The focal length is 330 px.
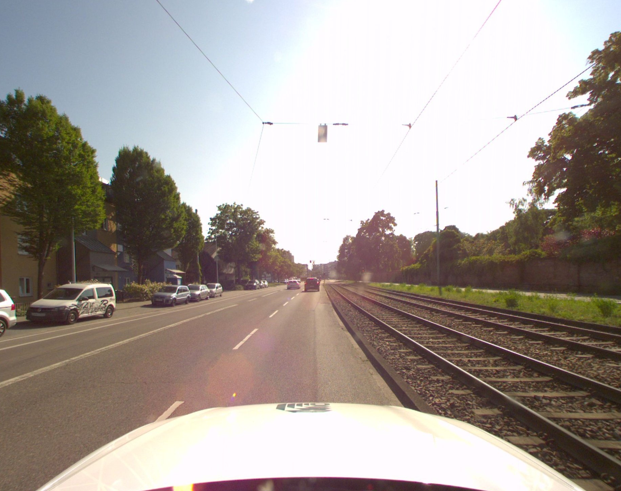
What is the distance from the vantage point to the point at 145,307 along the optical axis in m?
22.9

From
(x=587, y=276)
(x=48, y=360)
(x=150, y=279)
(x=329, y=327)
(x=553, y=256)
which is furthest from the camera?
(x=150, y=279)

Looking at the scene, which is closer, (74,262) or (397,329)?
(397,329)

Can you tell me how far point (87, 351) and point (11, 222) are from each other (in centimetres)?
1959

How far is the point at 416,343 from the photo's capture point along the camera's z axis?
24.7 feet

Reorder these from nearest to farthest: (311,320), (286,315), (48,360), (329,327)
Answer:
1. (48,360)
2. (329,327)
3. (311,320)
4. (286,315)

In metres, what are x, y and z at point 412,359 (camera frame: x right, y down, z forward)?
(1.87, 2.07, 5.95)

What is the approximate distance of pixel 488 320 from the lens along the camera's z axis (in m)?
11.1

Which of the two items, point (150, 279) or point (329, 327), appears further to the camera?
point (150, 279)

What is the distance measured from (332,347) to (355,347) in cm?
52

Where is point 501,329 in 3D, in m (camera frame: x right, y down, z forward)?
(5.25, 2.31, 9.07)

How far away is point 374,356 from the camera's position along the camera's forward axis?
6052 millimetres

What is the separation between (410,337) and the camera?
335 inches

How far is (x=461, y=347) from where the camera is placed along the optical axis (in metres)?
7.14

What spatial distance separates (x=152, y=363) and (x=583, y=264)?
73.7 ft

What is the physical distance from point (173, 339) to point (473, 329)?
825cm

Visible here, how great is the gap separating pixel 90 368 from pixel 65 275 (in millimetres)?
22409

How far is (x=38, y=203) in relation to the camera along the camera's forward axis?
17504 millimetres

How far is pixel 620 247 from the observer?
54.2 ft

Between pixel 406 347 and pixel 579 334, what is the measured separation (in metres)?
4.68

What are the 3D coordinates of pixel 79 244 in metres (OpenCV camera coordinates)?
(-16.80, -0.06, 23.24)

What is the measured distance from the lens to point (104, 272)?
24.5 metres

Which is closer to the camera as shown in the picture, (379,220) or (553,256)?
(553,256)
